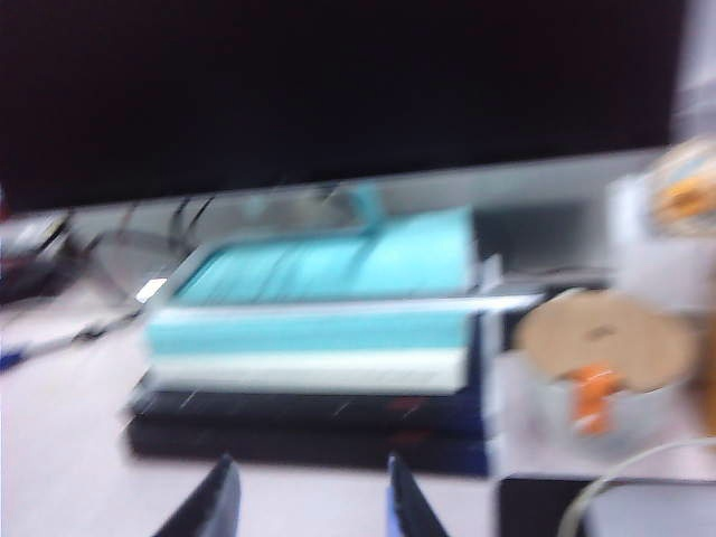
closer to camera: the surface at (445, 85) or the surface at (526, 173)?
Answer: The surface at (445, 85) is nearer.
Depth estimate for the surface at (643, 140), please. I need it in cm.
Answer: 34.1 cm.
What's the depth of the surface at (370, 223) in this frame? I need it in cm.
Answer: I'd say 49.2 cm.
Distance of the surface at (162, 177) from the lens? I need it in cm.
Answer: Estimated at 41.1 cm.
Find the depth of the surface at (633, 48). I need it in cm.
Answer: Its depth is about 31.4 cm.
